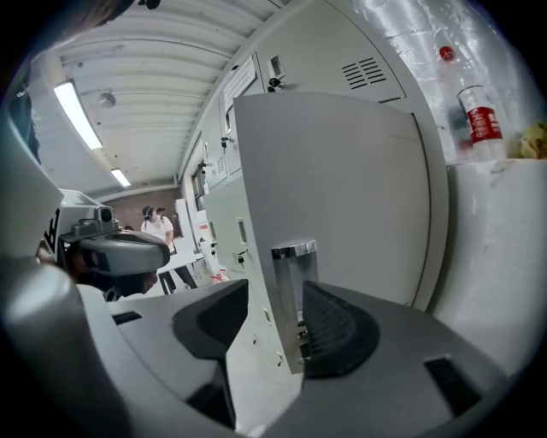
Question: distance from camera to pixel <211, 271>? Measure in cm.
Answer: 184.6 centimeters.

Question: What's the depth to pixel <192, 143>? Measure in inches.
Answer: 81.1 inches.

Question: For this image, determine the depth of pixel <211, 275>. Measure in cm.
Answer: 187.6 centimeters.

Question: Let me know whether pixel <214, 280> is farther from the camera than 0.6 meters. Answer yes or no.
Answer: Yes.

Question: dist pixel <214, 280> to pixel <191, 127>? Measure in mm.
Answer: 2599 millimeters.

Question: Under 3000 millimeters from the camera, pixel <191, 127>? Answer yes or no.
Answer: Yes.

